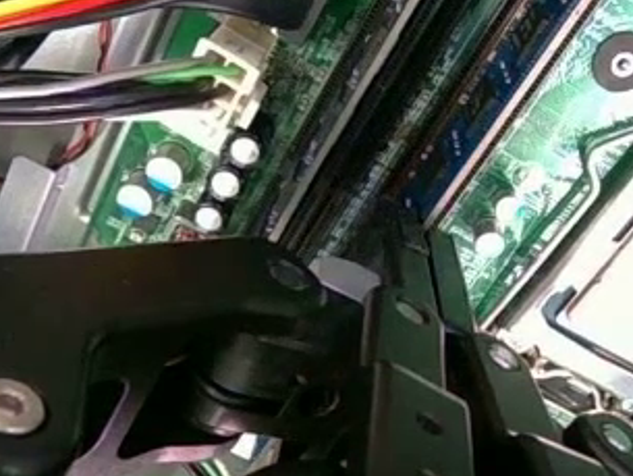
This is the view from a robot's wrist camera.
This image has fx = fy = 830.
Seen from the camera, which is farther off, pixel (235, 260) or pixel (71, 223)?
pixel (71, 223)
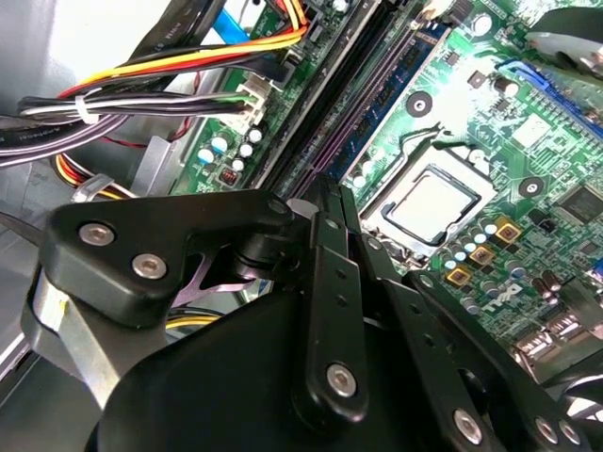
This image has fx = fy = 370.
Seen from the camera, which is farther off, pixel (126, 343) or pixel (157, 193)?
pixel (157, 193)
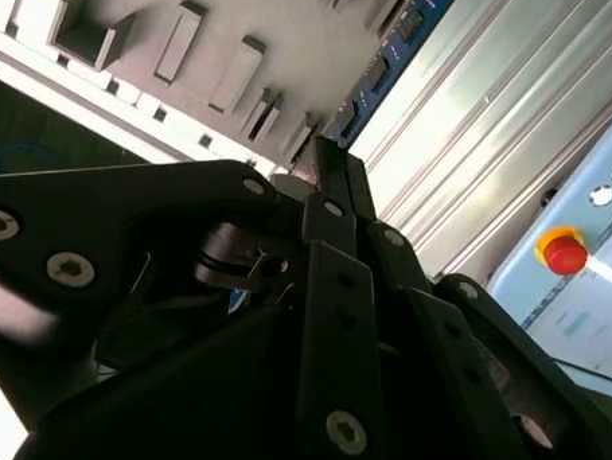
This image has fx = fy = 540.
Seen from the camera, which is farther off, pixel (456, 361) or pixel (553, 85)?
pixel (553, 85)
